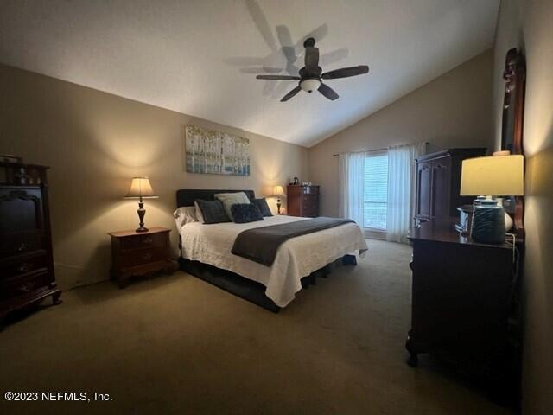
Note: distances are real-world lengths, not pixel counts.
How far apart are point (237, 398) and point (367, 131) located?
5.39 metres

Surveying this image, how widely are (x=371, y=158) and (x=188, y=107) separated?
4.00m

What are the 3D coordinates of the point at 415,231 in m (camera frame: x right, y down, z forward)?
(1.02, 0.17, 1.66)

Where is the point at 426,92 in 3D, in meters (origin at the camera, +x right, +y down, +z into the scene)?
(2.92, -2.25, 4.39)

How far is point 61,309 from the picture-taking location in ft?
7.25

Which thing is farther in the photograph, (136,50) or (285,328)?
(136,50)

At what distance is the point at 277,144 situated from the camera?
537 centimetres

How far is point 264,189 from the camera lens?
511 centimetres

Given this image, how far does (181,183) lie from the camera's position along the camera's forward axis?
367 cm

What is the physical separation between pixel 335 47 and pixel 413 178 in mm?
3006

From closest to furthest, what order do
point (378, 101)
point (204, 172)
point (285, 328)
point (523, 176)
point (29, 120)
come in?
1. point (523, 176)
2. point (285, 328)
3. point (29, 120)
4. point (204, 172)
5. point (378, 101)

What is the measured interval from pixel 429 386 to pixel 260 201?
10.9 feet

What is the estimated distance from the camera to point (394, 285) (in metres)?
2.69

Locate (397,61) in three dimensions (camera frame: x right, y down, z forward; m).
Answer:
(1.84, -2.22, 3.45)

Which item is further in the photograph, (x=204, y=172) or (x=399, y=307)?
(x=204, y=172)

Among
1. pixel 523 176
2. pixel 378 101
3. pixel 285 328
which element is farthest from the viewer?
pixel 378 101

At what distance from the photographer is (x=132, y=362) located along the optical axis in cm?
152

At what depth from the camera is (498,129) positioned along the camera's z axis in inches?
109

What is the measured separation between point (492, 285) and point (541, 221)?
0.42m

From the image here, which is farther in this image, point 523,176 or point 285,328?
point 285,328

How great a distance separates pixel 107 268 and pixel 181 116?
2440 millimetres

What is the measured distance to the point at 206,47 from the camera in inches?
99.8

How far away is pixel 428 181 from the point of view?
3617mm
